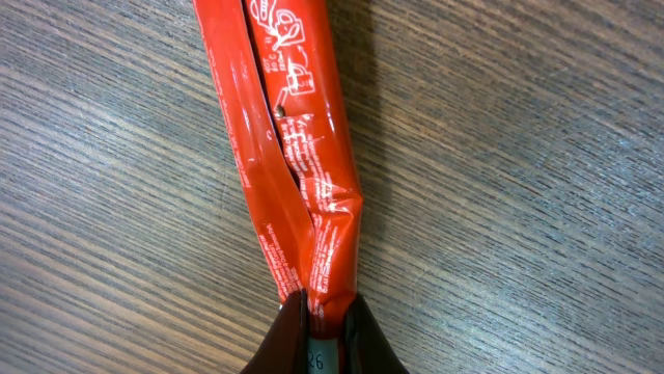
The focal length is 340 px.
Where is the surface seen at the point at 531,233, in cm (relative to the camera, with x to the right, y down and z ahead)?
(4.8, 1.1, 8.0)

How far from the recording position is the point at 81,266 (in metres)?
0.112

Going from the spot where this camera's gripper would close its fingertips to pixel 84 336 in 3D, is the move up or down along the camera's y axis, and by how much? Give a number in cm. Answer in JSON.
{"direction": "down", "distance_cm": 2.3}

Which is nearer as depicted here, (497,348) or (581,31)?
(581,31)

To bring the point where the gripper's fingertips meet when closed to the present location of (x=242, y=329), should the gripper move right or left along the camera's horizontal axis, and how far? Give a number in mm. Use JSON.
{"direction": "left", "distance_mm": 28}

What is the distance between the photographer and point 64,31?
0.080m

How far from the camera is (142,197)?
0.096 m

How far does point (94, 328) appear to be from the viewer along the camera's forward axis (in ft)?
0.408

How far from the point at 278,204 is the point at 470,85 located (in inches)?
1.93

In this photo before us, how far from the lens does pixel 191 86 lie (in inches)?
3.15

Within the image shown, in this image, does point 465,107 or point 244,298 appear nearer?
point 465,107

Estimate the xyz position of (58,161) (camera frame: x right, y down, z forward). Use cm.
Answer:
(-7.8, -0.7, 9.6)

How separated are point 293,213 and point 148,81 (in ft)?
0.156

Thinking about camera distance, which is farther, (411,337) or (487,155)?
(411,337)

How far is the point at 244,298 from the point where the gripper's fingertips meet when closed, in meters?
0.028

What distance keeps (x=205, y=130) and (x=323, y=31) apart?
38mm

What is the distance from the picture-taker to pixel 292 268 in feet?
0.276

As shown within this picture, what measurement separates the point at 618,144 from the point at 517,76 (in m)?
0.026

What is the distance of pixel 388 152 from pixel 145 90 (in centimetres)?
6.1

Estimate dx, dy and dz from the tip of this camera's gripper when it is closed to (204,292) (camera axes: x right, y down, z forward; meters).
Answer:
(-0.039, -0.001, 0.012)

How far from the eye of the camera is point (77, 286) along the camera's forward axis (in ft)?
0.383

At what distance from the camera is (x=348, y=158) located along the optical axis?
0.239 ft

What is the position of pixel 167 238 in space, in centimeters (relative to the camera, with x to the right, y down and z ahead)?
(-4.8, 1.6, 10.0)

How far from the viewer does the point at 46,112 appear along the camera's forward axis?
0.295 ft

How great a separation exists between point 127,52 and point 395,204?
0.243ft
